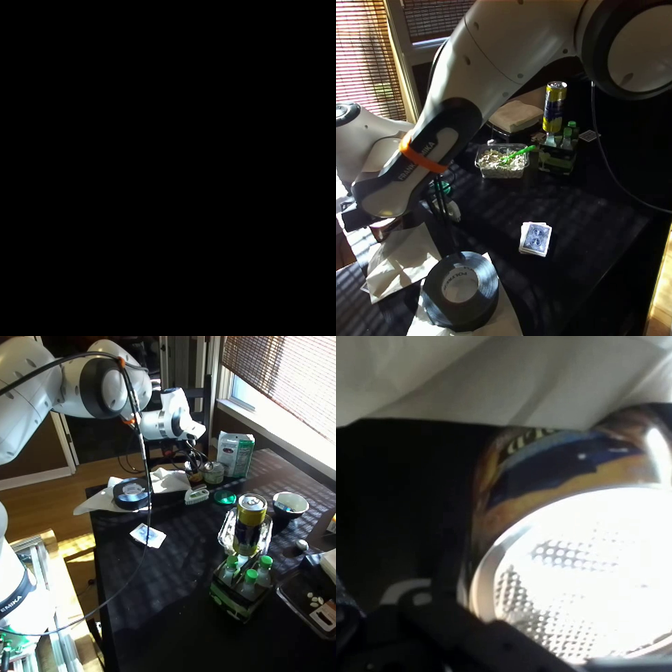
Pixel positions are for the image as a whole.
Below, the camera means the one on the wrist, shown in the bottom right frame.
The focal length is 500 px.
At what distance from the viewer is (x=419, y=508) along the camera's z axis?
0.698ft

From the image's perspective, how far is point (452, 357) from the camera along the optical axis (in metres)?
0.16

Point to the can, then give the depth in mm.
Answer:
(581, 467), 144 mm

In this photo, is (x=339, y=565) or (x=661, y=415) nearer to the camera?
(x=661, y=415)

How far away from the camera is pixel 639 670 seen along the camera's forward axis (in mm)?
95

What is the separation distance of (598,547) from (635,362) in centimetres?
6.0

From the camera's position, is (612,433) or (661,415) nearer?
(612,433)

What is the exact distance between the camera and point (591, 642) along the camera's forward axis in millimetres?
175

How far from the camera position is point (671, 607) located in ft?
0.54

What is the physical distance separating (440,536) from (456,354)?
9.0 cm

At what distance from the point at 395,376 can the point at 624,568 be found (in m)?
0.10

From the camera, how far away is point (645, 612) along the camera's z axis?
6.53 inches

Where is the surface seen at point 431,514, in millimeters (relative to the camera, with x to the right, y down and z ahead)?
(-31, 4, 215)

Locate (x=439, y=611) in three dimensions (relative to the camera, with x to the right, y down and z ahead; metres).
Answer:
(-0.014, 0.023, 0.111)

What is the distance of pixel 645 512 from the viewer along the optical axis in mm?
141

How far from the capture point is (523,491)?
0.15 m

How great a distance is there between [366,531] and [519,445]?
0.293 ft

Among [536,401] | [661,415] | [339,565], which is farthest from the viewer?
[339,565]
